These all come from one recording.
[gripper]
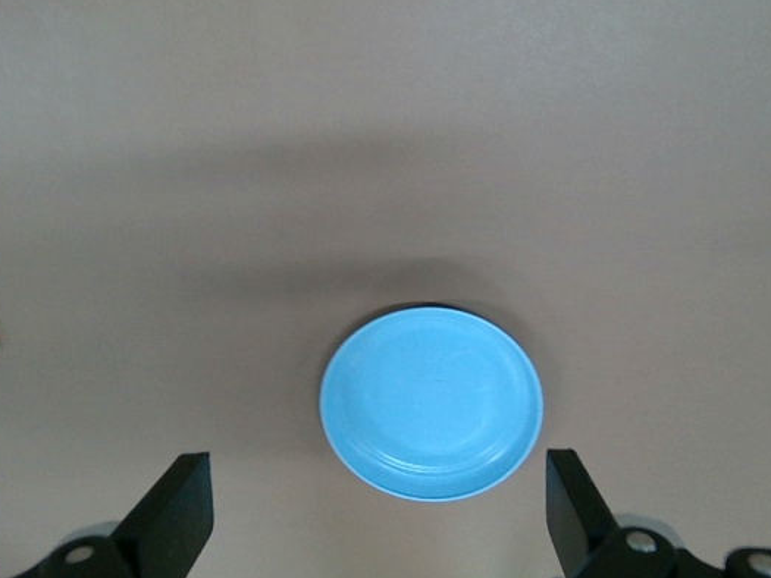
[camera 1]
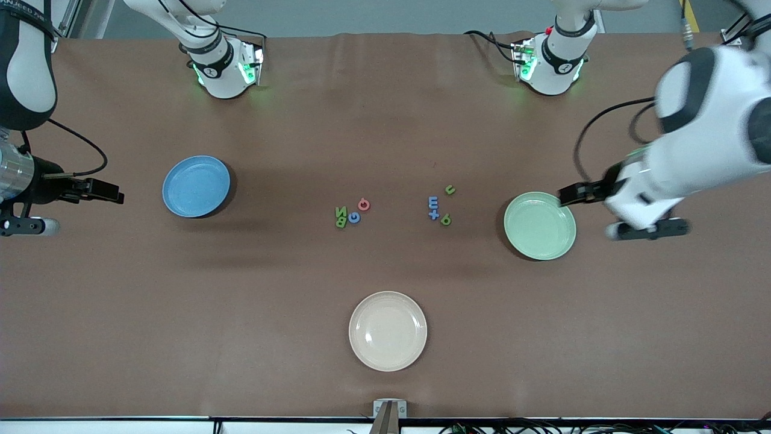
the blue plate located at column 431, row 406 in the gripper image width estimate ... 200 millimeters.
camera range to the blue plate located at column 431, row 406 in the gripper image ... 531 millimeters.
